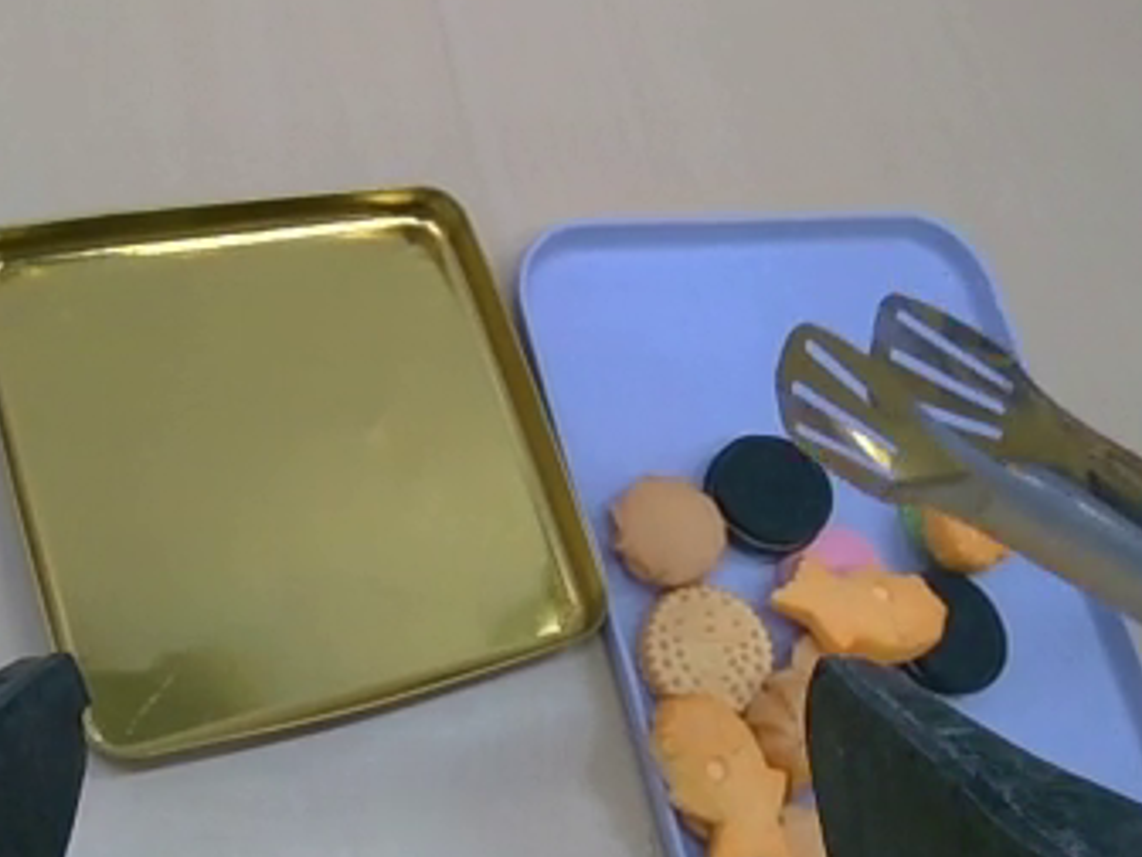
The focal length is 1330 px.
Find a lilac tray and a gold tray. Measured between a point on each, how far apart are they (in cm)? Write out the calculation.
Lilac tray: pixel (657, 321), depth ~ 50.3 cm
Gold tray: pixel (293, 484), depth ~ 42.9 cm
Difference in the image plane ~ 14.2 cm
Depth difference = 50.3 - 42.9 = 7.4 cm
Straight-line distance = sqrt(difference in the image plane**2 + depth difference**2) = sqrt(14.2**2 + 7.4**2) = 16.0 cm
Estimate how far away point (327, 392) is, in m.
0.444
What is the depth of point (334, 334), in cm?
45.3
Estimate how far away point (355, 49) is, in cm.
50.2
